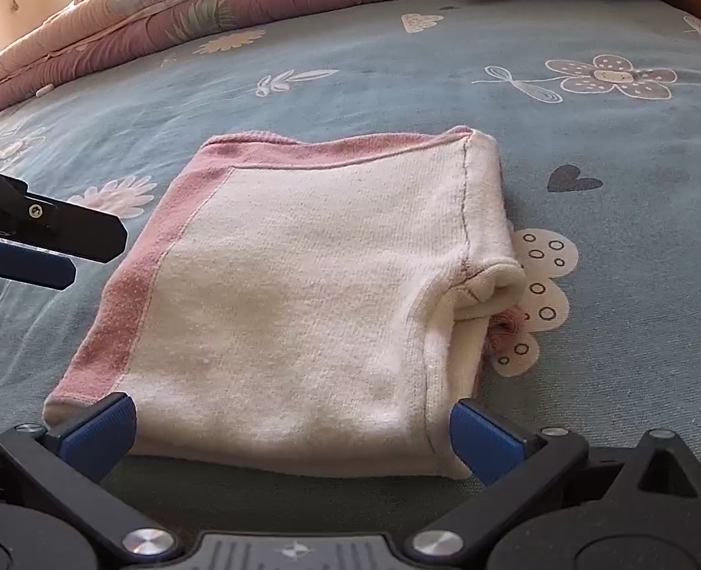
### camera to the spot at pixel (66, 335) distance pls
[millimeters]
Around 316 millimeters

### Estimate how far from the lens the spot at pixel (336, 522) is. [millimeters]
Around 188 millimeters

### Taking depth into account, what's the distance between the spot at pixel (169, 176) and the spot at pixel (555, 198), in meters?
Around 0.365 meters

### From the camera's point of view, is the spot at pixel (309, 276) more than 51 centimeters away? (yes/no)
No

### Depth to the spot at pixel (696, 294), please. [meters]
Around 0.231 meters

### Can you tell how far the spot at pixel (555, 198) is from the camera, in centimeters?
Around 32.1 centimeters

